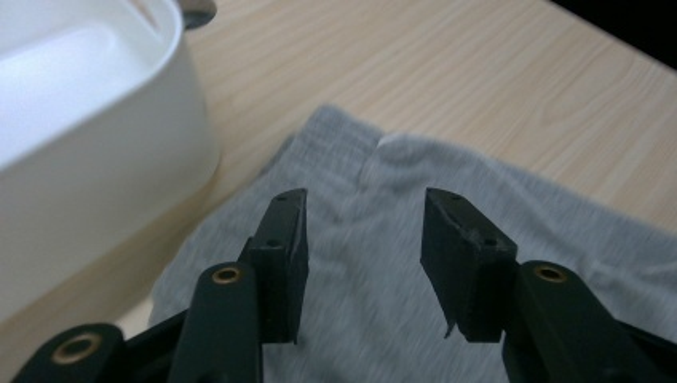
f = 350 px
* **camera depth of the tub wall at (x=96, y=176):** 13.5 cm
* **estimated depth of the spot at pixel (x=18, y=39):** 24.3 cm
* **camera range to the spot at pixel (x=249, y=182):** 21.3 cm
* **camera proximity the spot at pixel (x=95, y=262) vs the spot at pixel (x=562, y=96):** the spot at pixel (x=95, y=262)
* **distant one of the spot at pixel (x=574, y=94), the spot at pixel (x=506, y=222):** the spot at pixel (x=574, y=94)
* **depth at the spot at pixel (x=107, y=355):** 5.3 cm
